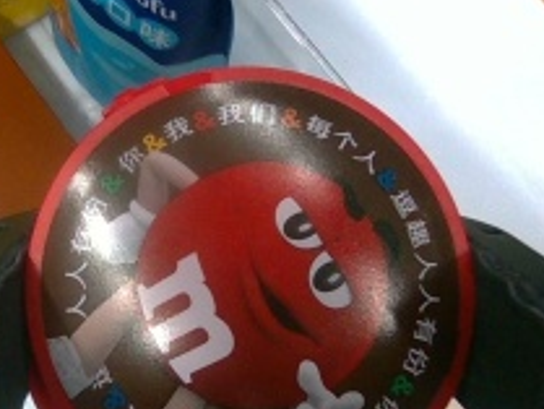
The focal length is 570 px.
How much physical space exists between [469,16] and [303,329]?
12.41 inches

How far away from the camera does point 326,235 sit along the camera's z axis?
0.09 m

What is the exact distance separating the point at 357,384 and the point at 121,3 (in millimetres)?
150

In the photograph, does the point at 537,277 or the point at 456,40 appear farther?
the point at 456,40

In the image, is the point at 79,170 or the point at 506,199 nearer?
the point at 79,170

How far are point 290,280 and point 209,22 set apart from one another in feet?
0.38

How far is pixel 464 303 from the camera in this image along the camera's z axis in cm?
8.9

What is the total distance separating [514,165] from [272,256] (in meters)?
0.28

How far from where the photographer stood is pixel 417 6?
0.35 m

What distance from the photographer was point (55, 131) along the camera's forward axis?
0.713ft

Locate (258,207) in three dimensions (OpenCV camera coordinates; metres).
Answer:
(-0.002, 0.000, 0.085)

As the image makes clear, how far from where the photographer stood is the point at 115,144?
3.20 inches

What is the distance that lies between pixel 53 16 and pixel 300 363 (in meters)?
0.24

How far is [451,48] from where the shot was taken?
0.34 meters

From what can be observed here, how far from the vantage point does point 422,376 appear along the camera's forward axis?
87 mm

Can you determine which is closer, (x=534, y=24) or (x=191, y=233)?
(x=191, y=233)

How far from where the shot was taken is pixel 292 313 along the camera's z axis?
0.277 ft

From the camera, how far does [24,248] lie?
0.263ft

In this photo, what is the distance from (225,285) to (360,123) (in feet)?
0.10

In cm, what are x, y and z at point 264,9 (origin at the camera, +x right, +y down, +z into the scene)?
(-0.6, -11.1, 32.9)

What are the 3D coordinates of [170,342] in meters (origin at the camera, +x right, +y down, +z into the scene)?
(-0.015, 0.020, 0.081)
